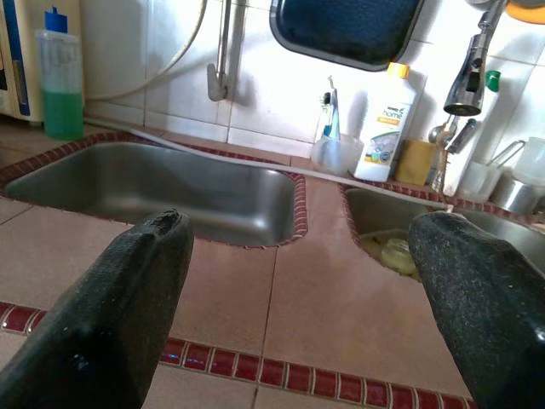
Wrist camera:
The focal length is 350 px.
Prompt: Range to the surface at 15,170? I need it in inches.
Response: about 18.4 inches

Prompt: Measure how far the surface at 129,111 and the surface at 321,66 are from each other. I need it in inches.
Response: about 16.6 inches

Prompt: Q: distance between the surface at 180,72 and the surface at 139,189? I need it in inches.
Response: about 10.2 inches

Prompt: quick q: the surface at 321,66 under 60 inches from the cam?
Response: yes

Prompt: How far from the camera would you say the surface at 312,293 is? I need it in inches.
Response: about 13.3 inches

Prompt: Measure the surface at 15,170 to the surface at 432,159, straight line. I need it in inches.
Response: about 28.9 inches

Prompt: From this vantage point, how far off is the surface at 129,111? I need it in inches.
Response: about 29.4 inches

